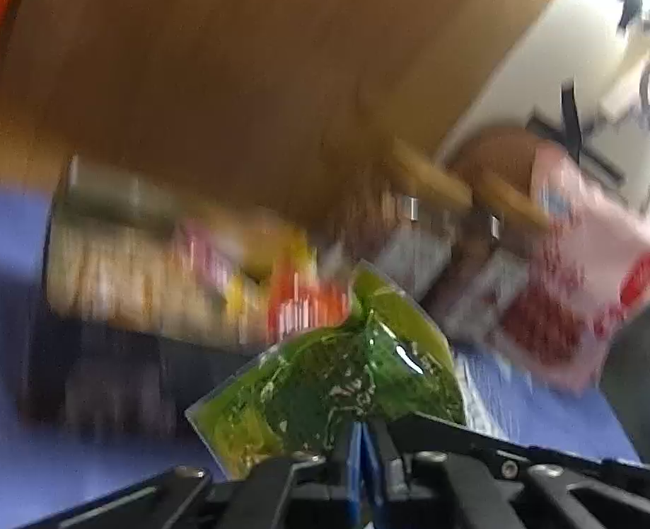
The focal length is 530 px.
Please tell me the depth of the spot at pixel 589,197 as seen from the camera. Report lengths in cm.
Roughly 49.6 centimetres.
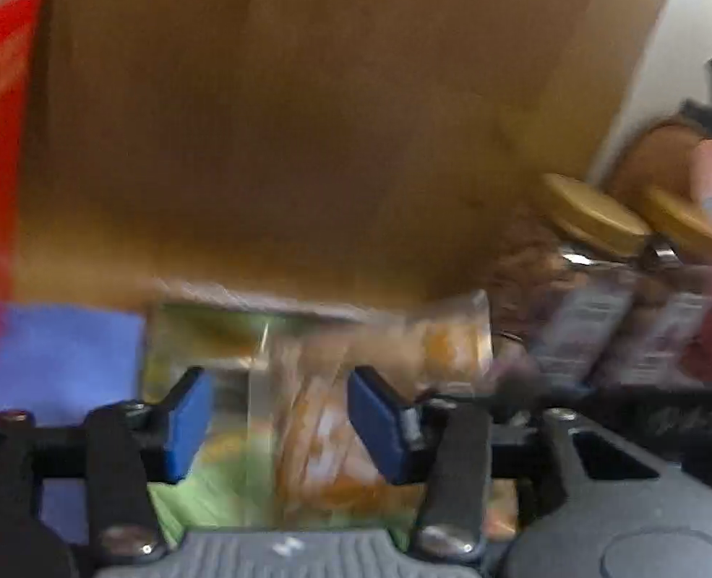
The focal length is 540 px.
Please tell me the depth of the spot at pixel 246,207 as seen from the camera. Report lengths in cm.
Roughly 33.1 centimetres.
